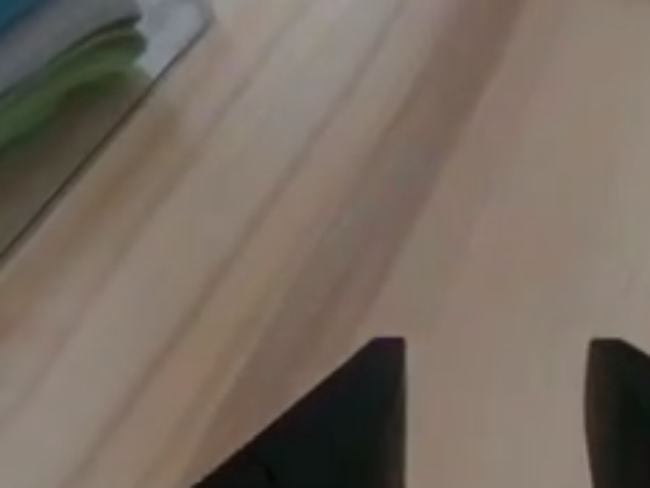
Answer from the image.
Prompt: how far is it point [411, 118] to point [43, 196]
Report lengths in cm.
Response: ~13.2 cm.

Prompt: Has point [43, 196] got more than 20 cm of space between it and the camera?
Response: Yes.

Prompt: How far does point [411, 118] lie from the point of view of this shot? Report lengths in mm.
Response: ~327 mm.

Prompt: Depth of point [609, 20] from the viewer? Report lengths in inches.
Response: ~13.8 in.

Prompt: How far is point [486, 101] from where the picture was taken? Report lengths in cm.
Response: ~32.7 cm.

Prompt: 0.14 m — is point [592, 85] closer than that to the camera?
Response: No.

